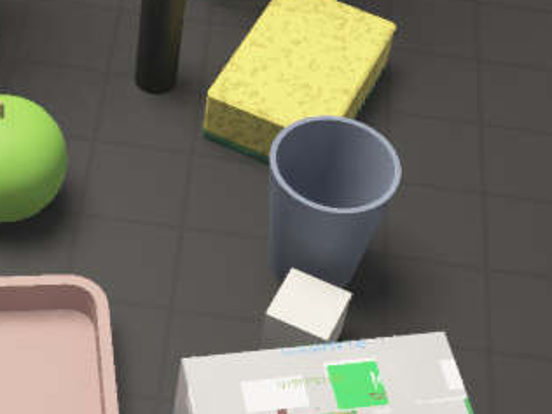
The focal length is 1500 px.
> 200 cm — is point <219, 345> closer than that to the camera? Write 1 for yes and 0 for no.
1
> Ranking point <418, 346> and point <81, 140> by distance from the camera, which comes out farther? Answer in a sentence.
Between point <418, 346> and point <81, 140>, the greater distance from the camera belongs to point <81, 140>.
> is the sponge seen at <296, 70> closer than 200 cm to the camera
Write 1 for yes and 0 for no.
1
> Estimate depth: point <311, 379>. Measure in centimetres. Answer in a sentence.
From the viewpoint of this photo, point <311, 379> is 68.5 cm away.
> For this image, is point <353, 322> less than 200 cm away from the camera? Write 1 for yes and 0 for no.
1
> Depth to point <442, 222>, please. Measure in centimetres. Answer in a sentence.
The depth of point <442, 222> is 85.0 cm.
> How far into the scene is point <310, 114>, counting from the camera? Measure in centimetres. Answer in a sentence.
The camera sees point <310, 114> at a depth of 84.0 cm.
